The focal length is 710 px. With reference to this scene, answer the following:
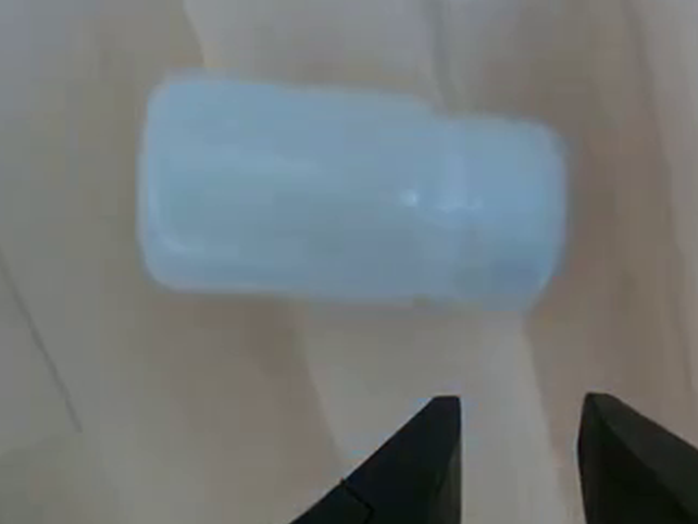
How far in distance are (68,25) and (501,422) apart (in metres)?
0.108

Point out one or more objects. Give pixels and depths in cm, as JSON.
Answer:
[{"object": "pale blue bottle", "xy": [351, 188], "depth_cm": 11.8}]

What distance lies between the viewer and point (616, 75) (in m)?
0.131

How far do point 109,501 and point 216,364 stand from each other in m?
0.036

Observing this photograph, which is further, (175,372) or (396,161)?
(175,372)

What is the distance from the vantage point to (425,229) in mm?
118

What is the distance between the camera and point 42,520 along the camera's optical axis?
0.146 meters

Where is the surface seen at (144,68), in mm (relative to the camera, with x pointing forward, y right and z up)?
(127, -34, 32)

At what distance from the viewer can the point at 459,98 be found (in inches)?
5.14

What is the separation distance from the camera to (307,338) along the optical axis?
14.0 cm

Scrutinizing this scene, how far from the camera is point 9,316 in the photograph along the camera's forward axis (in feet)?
0.446

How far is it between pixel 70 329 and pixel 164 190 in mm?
37

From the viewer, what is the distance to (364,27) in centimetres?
12.7

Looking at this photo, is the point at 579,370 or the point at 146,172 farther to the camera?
the point at 579,370

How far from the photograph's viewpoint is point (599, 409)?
9.3 centimetres

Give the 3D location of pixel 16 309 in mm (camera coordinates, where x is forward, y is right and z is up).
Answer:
(136, -59, -9)

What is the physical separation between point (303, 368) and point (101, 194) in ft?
0.158
